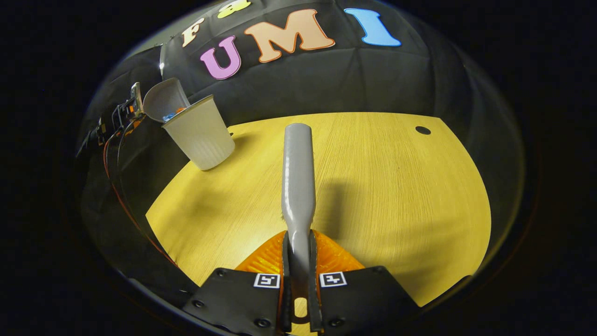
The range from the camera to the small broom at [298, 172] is 138 millimetres.
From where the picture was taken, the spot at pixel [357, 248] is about 177 millimetres away.
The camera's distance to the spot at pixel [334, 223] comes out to 215 millimetres.
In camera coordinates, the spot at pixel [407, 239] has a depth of 159 millimetres.
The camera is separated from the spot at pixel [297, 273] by 102 millimetres.
